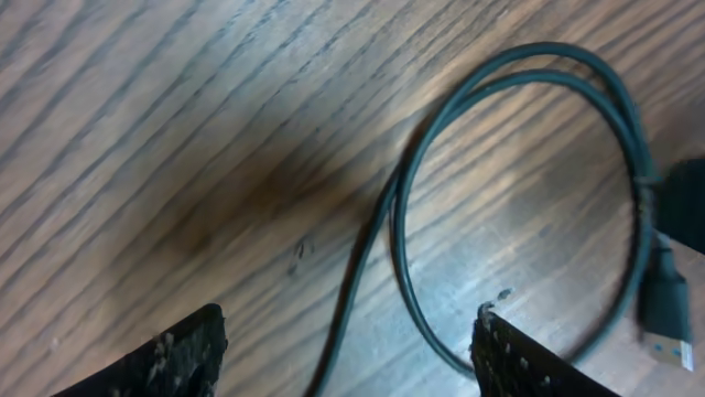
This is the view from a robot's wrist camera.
- fingertips → the small connector at pixel (664, 315): 14 cm
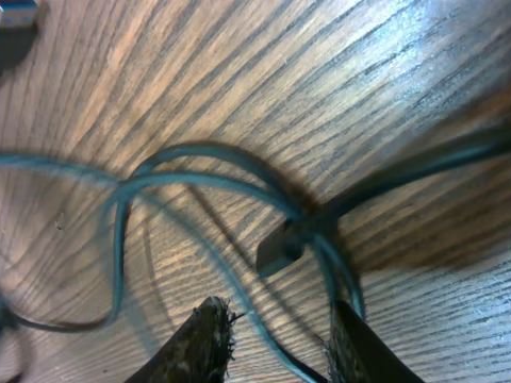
- fingertips → the small connector at pixel (5, 28): 14 cm
